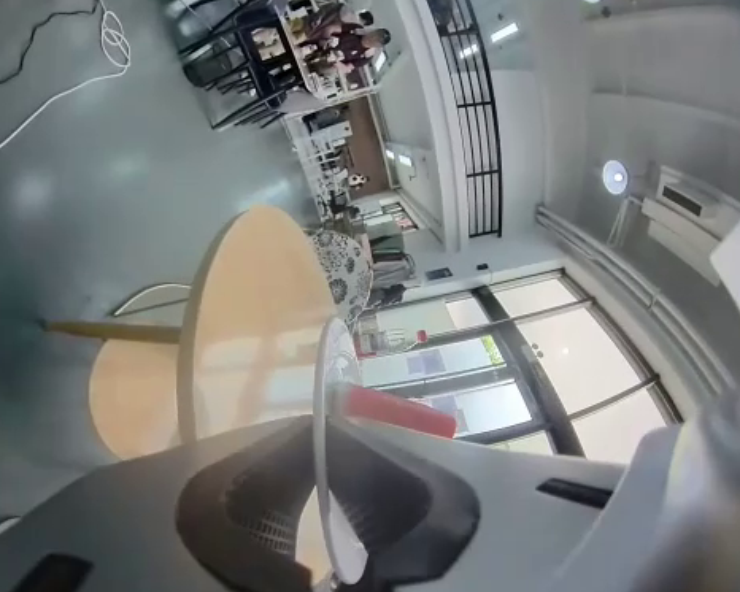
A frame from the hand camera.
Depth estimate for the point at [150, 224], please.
70 cm
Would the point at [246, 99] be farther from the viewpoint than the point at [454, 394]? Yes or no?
No
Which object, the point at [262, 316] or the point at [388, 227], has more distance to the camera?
The point at [388, 227]
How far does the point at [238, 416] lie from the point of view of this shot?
15 cm
